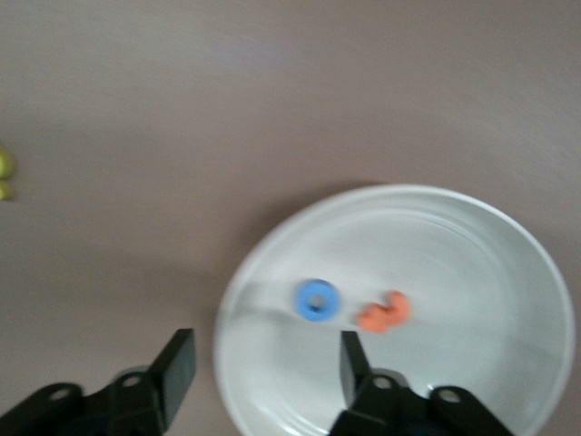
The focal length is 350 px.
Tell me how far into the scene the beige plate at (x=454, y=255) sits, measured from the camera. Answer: Maybe 200 mm.
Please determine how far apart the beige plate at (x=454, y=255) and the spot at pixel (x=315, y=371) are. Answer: That's roughly 110 mm.
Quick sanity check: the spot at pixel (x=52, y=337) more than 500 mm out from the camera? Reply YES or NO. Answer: NO
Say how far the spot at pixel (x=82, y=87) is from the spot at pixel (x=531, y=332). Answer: It's about 289 mm.
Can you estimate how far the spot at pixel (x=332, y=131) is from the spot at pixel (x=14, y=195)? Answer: About 187 mm apart.
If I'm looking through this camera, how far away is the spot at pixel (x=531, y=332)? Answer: It's 203 mm away.
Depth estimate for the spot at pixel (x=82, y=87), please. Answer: 189 mm from the camera.
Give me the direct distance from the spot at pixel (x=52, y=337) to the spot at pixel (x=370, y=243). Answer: ~210 mm
